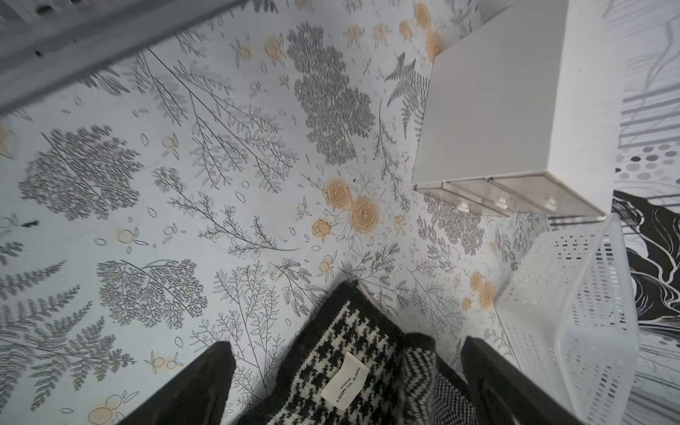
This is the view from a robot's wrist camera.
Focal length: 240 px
(1) Could you figure out which of point (112, 140) and point (390, 52) is farther away? Reply in plain English.
Solution: Between point (112, 140) and point (390, 52), the more distant from the lens is point (390, 52).
(2) what depth is point (530, 307) at
Reply in plain English.
Solution: The camera is separated from point (530, 307) by 35.0 cm.
(3) I want to know how far point (479, 254) is from the camera. Reply in plain English.
Solution: The estimated depth of point (479, 254) from the camera is 38.5 cm.
(4) What is the distance between the camera and point (451, 178)? Reply in plain English.
Solution: In this image, the depth of point (451, 178) is roughly 25.8 cm.
(5) Measure the straight-line distance from point (451, 178) to point (390, 52). Reply in plain English.
Solution: The distance of point (451, 178) from point (390, 52) is about 15.9 cm.
(6) How far does the camera sit from point (141, 181)? Reply in plain English.
Solution: Along the camera's viewing axis, point (141, 181) is 17.8 cm out.
(7) What is the Euclidean distance between point (530, 307) and point (63, 205)? Reply in plain English.
Solution: Point (530, 307) and point (63, 205) sit about 51.8 cm from each other.
